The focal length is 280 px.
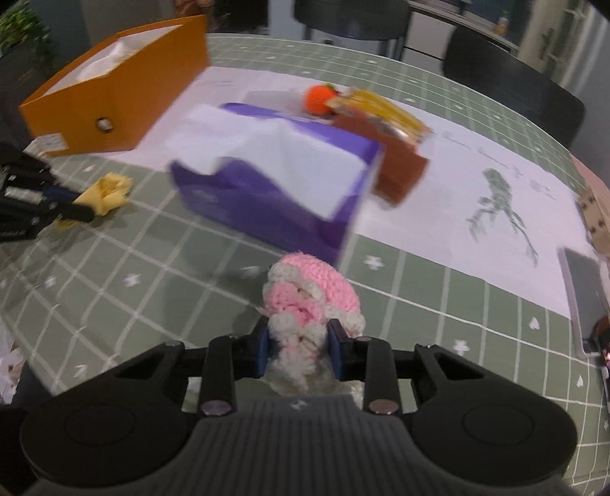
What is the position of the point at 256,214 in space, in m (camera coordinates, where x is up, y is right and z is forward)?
(0.033, -0.032, 0.208)

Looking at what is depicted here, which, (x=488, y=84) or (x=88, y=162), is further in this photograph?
(x=488, y=84)

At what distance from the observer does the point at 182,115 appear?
1.170 ft

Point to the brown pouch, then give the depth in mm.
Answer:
(396,168), 262 mm

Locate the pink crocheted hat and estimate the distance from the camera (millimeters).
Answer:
(313, 290), 143 millimeters

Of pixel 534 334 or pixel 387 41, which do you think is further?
pixel 387 41

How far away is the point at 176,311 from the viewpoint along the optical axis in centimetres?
21.2

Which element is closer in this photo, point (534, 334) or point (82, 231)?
point (534, 334)

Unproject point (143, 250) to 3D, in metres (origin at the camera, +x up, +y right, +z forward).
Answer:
(0.008, -0.147, 0.239)

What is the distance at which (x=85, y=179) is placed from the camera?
11.77 inches

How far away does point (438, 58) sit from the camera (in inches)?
54.71

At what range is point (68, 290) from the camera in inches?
8.41

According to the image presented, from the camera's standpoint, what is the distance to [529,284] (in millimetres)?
238

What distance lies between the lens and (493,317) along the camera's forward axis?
220 millimetres

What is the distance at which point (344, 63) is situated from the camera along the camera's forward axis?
0.470 metres

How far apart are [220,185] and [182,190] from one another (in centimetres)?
5.1

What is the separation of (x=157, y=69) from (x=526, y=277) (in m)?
0.540

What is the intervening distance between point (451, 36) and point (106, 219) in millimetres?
815

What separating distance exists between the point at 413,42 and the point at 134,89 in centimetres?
191.8
